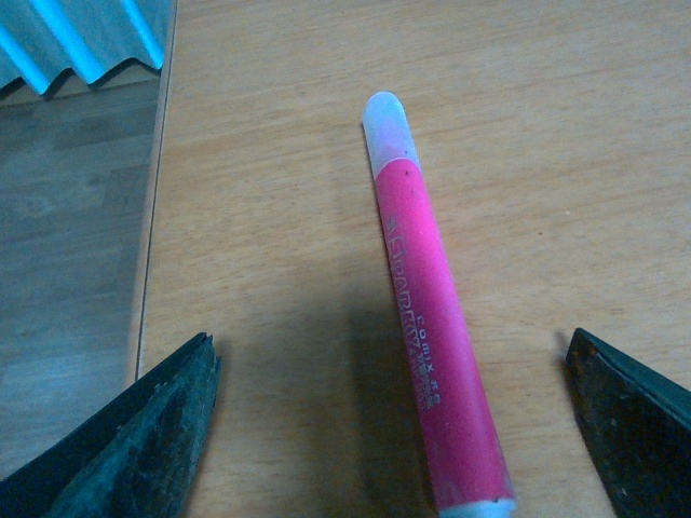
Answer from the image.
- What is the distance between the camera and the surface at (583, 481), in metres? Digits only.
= 0.093
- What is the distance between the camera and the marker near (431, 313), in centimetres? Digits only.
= 10.2
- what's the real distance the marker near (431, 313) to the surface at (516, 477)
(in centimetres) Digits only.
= 4.0
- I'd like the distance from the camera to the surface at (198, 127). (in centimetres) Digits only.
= 18.1
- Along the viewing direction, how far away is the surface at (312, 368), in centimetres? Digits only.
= 11.4
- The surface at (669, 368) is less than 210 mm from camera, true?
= Yes.
